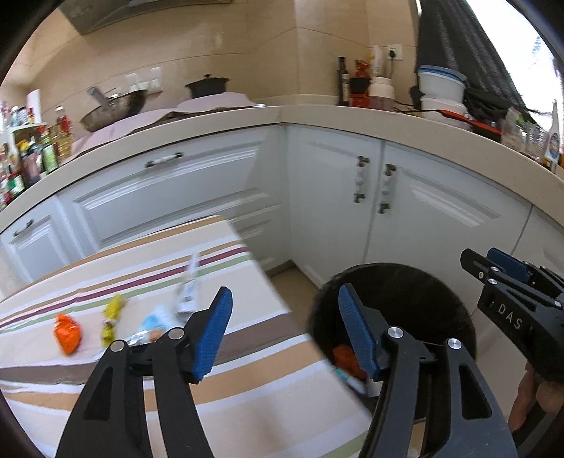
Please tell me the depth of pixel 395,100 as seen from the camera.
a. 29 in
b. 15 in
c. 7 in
a
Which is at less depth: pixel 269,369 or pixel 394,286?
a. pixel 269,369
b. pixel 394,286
a
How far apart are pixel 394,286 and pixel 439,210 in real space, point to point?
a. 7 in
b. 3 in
a
